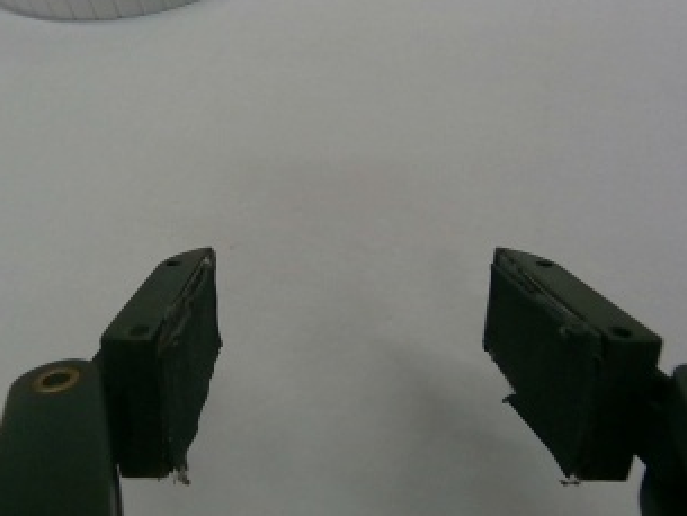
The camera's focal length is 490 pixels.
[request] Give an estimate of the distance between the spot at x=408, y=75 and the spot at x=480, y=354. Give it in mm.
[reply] about 114 mm
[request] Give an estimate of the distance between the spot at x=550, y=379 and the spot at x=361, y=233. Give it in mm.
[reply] about 83 mm
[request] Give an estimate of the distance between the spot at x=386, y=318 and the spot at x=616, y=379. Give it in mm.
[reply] about 73 mm
